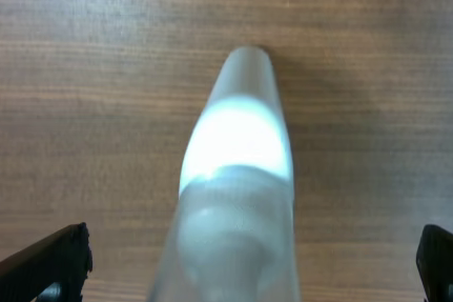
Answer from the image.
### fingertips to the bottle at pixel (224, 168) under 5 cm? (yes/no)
yes

